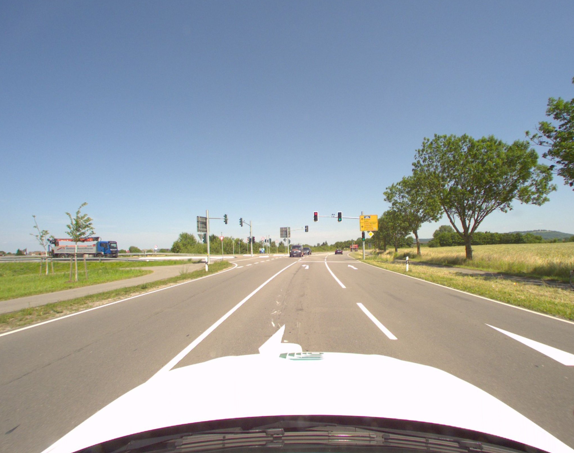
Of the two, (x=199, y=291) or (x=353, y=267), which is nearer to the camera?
(x=199, y=291)

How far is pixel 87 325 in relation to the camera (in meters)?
5.76

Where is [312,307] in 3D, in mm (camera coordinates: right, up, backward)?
(678, -2077, -6932)

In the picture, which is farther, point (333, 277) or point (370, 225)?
point (370, 225)

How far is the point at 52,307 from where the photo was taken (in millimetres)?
7869

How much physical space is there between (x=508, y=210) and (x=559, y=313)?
2547 cm

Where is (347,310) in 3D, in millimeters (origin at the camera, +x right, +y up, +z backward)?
(1477, -2020, -6424)

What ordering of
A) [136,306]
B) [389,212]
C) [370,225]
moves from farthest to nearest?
[389,212]
[370,225]
[136,306]

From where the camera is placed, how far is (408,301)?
753 cm

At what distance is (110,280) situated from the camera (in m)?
16.7

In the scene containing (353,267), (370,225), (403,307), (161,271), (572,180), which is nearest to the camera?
(403,307)

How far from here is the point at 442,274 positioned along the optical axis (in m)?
16.2

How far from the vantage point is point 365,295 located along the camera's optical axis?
8582mm

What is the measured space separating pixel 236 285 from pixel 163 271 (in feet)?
49.7

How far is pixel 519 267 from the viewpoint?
58.0ft

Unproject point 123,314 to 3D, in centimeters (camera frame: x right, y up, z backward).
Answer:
(-397, -213, -668)

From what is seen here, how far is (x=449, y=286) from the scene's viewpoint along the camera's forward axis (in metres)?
10.6

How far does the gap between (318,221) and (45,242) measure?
27433mm

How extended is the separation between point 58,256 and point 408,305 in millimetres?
54129

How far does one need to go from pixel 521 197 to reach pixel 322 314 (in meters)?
26.3

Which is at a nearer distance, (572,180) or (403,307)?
(403,307)

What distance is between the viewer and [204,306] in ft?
24.4

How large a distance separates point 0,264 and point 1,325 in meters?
45.4
